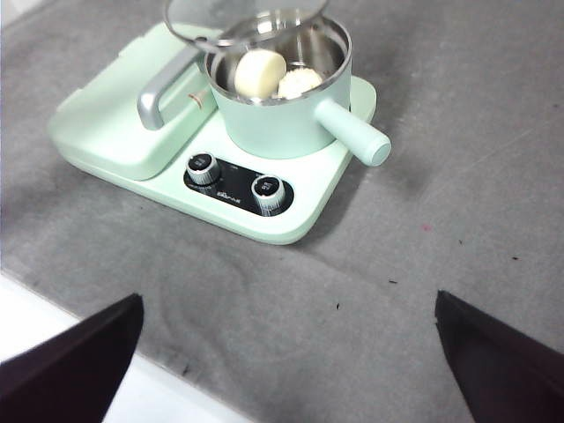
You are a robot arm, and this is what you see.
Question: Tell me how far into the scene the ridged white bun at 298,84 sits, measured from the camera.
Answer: 42.9 cm.

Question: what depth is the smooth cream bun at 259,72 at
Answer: 43.6 cm.

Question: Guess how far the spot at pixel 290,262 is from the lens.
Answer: 43.4 cm.

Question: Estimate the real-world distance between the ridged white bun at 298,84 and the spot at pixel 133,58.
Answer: 25.3 cm.

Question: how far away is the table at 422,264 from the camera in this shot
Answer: 41.3 cm.

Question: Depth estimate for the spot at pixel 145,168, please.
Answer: 44.1 cm.

